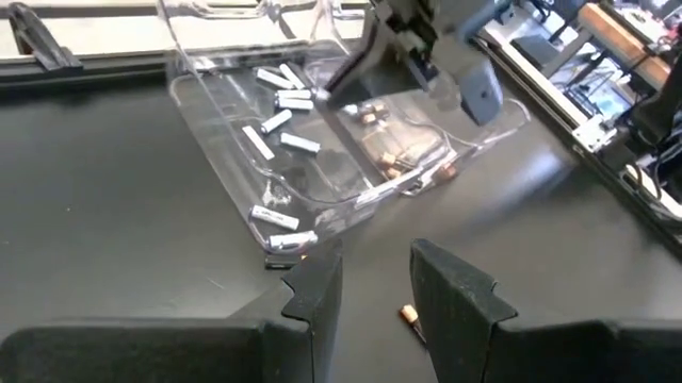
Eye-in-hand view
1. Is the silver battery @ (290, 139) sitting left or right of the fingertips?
left
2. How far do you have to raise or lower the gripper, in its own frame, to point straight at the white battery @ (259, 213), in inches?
2.6 down
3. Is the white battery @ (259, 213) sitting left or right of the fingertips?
left
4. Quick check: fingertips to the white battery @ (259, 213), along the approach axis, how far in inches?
7.4
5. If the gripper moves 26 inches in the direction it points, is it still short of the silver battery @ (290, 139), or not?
no
